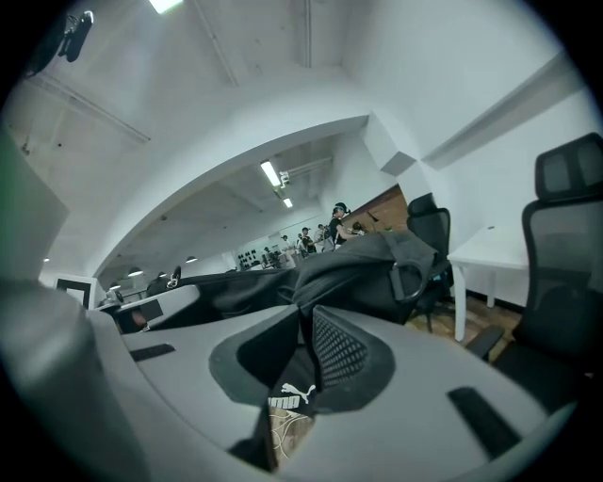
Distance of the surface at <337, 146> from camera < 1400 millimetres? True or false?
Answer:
false
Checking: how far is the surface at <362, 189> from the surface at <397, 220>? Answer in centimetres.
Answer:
They're about 79.4 centimetres apart.
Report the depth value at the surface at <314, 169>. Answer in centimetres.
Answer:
Roughly 308.9 centimetres from the viewpoint.
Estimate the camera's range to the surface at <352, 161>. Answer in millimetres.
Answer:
Roughly 2134 millimetres.
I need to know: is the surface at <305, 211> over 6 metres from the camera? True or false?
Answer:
false
